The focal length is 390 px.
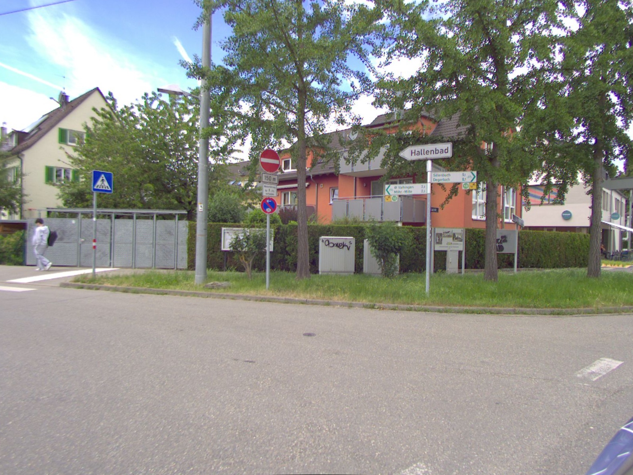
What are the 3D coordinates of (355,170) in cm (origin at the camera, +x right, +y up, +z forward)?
(223, 368, 2217)

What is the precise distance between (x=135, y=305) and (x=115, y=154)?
41.2ft

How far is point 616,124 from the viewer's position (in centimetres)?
1221

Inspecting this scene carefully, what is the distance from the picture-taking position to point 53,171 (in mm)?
28317

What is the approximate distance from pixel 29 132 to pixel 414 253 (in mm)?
34382

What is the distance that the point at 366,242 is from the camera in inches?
517

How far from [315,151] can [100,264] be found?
952 cm

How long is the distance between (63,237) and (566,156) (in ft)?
64.2

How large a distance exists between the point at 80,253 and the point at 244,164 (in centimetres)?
888

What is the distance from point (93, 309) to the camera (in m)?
7.81

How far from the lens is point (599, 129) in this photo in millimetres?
11465

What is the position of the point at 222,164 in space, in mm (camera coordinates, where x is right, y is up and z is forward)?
(-4812, 3629, 20189)

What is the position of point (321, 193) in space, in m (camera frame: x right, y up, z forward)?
(0.37, 3.10, 28.88)

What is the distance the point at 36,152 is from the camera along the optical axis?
2751 centimetres

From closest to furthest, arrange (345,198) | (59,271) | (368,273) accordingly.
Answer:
1. (368,273)
2. (59,271)
3. (345,198)

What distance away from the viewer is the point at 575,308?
28.0ft

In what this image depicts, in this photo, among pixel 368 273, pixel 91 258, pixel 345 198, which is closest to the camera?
pixel 368 273

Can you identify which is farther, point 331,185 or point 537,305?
point 331,185

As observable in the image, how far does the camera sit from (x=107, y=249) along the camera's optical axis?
15323 millimetres

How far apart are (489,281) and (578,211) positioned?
2787cm

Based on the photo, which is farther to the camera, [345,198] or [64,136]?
[64,136]

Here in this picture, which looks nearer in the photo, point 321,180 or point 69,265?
point 69,265

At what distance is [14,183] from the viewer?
24.8 meters
